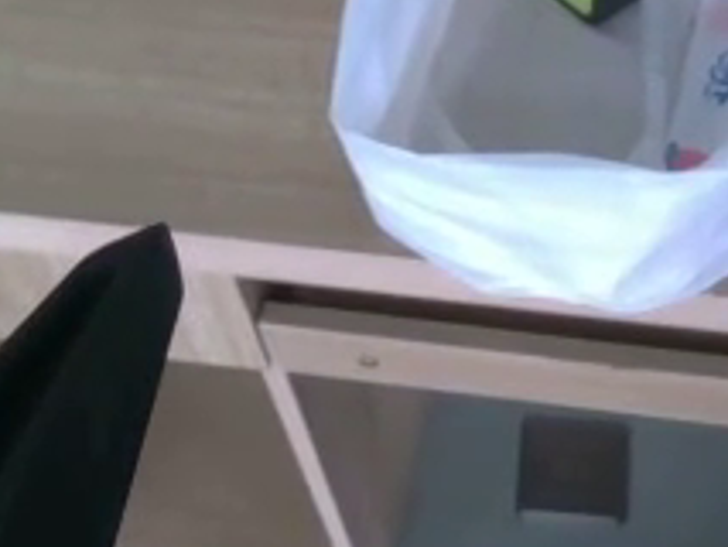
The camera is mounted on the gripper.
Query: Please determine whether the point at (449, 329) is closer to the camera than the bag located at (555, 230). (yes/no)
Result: No
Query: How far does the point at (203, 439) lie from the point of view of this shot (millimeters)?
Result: Approx. 1039 mm
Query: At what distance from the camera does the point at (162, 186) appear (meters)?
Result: Approx. 0.482 m
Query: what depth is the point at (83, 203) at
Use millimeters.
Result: Approx. 481 mm
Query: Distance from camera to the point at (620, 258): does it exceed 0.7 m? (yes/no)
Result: No
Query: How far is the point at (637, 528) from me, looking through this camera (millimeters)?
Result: Approx. 1076 mm
